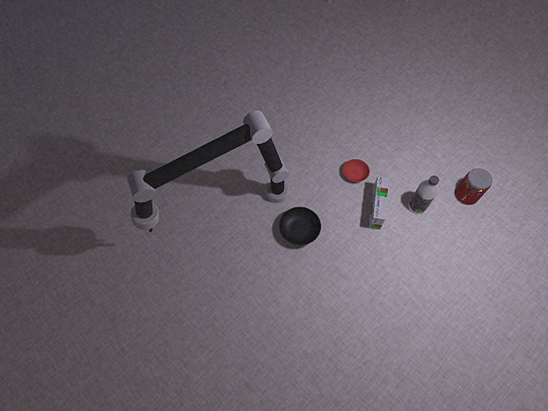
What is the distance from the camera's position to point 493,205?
4.768ft

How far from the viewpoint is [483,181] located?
53.53 inches

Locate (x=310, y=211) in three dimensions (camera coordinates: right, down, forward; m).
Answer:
(0.130, 0.023, 1.433)

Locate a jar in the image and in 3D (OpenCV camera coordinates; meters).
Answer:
[473,186], at (0.675, -0.065, 1.358)

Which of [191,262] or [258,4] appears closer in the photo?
[191,262]

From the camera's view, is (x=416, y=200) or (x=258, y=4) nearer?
(x=416, y=200)

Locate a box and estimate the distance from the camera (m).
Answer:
[378,202], 1.378 m

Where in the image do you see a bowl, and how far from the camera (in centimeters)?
(356, 170), 153.1 centimeters

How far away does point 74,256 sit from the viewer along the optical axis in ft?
4.628

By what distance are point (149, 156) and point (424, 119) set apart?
43.96 inches

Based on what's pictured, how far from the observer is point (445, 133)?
1603mm

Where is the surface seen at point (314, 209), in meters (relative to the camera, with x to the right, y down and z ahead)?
(0.148, 0.014, 1.467)

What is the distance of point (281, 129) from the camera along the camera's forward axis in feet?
5.362

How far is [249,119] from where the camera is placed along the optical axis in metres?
1.097

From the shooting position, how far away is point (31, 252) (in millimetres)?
1423

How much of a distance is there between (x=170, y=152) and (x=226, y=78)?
17.28 inches

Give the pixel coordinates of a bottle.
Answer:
[424, 195]

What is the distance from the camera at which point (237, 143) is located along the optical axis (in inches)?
43.42

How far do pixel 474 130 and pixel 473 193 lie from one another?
36.0 centimetres

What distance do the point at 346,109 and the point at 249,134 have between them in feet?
2.341

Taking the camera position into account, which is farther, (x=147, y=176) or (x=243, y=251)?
(x=243, y=251)
